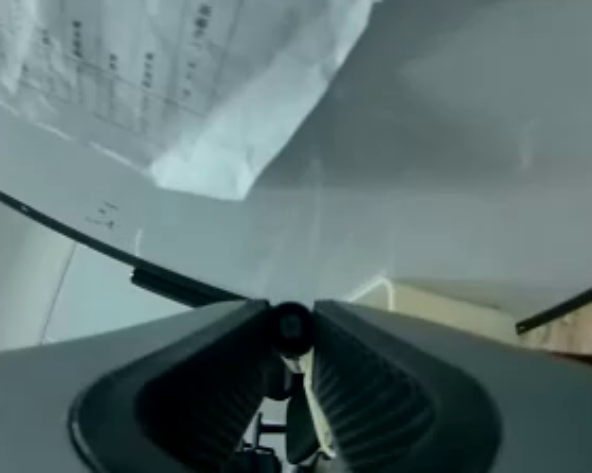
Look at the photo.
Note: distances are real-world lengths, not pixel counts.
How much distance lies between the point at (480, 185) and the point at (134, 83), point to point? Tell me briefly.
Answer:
Roughly 13.8cm.
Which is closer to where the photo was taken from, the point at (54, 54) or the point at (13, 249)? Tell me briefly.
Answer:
The point at (54, 54).
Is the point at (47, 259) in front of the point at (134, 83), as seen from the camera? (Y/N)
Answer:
N.
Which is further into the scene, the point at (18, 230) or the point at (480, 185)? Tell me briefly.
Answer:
It's the point at (18, 230).
